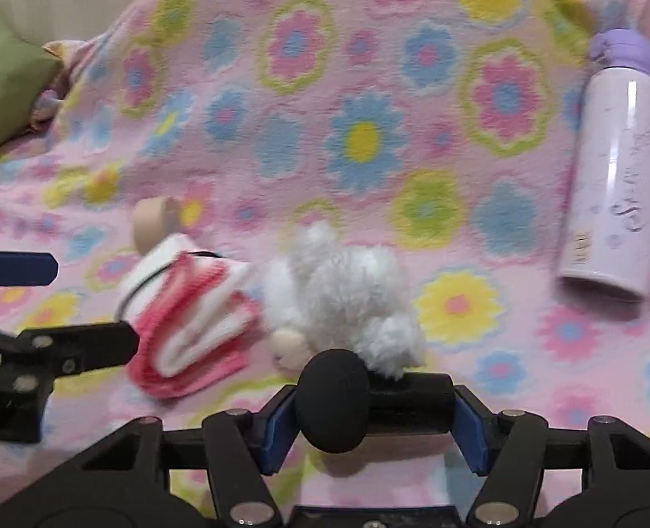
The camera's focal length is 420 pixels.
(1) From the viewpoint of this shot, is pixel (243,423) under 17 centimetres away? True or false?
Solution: true
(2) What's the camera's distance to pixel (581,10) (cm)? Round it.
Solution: 23 centimetres
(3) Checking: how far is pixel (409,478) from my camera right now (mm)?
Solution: 148 millimetres
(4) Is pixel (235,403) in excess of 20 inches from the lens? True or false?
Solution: false
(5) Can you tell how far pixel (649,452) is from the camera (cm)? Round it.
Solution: 6 centimetres
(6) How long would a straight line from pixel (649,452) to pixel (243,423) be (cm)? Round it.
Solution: 9 centimetres
